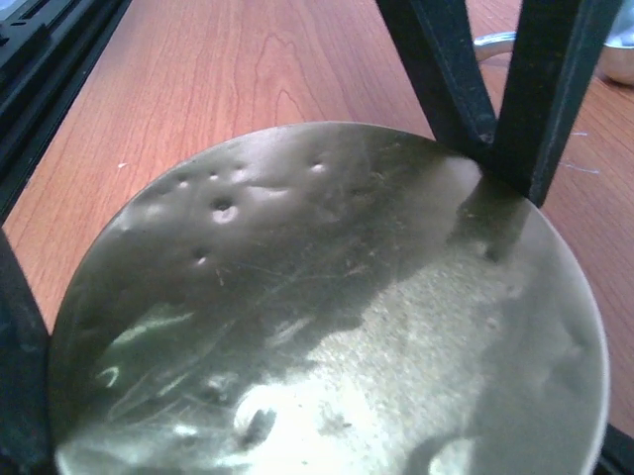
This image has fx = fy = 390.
- distance camera to the spot at pixel (x=273, y=51): 27 cm
- foreground pick, the spot at pixel (x=264, y=209) vs the spot at pixel (x=286, y=92): The spot at pixel (x=264, y=209)
- deeper of the spot at pixel (x=104, y=187) and the spot at pixel (x=11, y=115): The spot at pixel (x=11, y=115)
- which farther the spot at pixel (x=618, y=269) vs the spot at pixel (x=316, y=102): The spot at pixel (x=316, y=102)
- direct distance the spot at pixel (x=286, y=92)–the spot at pixel (x=264, y=209): 18 cm
